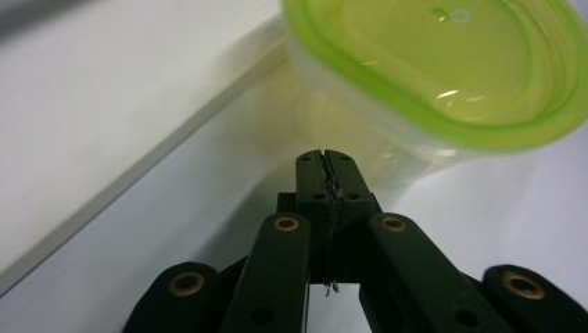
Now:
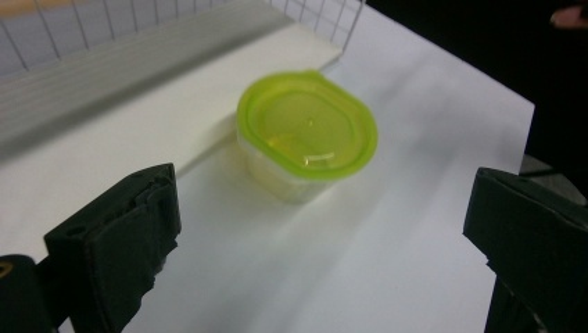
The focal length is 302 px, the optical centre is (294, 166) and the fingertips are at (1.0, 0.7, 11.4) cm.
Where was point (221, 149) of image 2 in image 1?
[249, 88]
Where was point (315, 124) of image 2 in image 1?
[449, 20]
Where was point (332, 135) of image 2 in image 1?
[485, 51]
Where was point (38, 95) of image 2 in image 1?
out of view
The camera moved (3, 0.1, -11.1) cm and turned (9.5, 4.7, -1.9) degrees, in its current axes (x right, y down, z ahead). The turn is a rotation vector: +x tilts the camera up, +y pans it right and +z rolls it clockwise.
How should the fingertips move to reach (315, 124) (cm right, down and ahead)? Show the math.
Same point in image 1: (449, 20)
Lens distortion: small
With the camera's turn undone = (449, 20) rotated by (-9.5, -4.7, 1.9) degrees = (414, 86)
Parallax in x = 414 − 315 = 99 px
Pixels from centre = 414 − 294 = 120 px
Depth = (focal length × move right − pixels from centre × move ahead) ÷ parallax = (302 × 3 − 120 × (-11.1)) ÷ 99 = (906 − (-1332)) ÷ 99 = 2238 ÷ 99 = 22.6 cm
Right of the camera = (x − centre x) × depth ÷ focal length = (315 − 294) × 22.6 ÷ 302 = 1.6 cm
Down from the camera = (y − centre y) × depth ÷ focal length = (124 − 166) × 22.6 ÷ 302 = -3.1 cm
Offset = (right, down, depth) − fingertips = (1.6, -3.1, 22.6) − (1.0, 0.7, 11.4) = (0.6, -3.8, 11.2) cm
Between the fingers? no
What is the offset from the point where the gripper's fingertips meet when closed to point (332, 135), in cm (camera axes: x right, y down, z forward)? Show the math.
Same point in image 1: (485, 51)
Lens distortion: small
With the camera's turn undone = (485, 51) rotated by (-9.5, -4.7, 1.9) degrees = (447, 115)
Parallax in x = 447 − 332 = 115 px
Pixels from centre = 447 − 294 = 153 px
Depth = (focal length × move right − pixels from centre × move ahead) ÷ parallax = (302 × 3 − 153 × (-11.1)) ÷ 115 = (906 − (-1698.3)) ÷ 115 = 2604.3 ÷ 115 = 22.6 cm
Right of the camera = (x − centre x) × depth ÷ focal length = (332 − 294) × 22.6 ÷ 302 = 2.8 cm
Down from the camera = (y − centre y) × depth ÷ focal length = (135 − 166) × 22.6 ÷ 302 = -2.3 cm
Offset = (right, down, depth) − fingertips = (2.8, -2.3, 22.6) − (1.0, 0.7, 11.4) = (1.8, -3.0, 11.2) cm
Between the fingers? no
